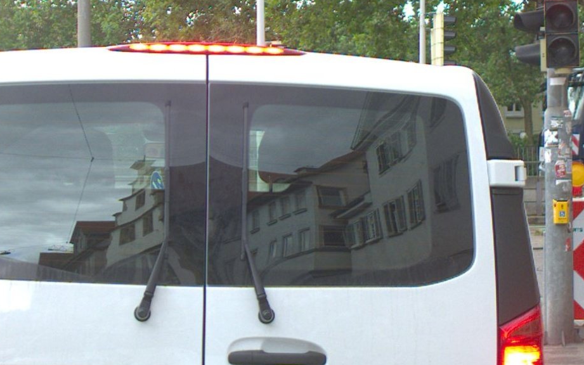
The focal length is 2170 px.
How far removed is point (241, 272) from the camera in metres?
5.49

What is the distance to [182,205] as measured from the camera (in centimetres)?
540

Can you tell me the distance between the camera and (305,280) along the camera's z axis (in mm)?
5493

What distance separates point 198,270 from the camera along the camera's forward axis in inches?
214

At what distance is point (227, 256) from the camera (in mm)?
5437

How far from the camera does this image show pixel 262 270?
17.8 ft

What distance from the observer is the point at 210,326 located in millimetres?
5430

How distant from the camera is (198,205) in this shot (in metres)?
5.40

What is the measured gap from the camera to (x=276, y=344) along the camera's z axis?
5.44 m
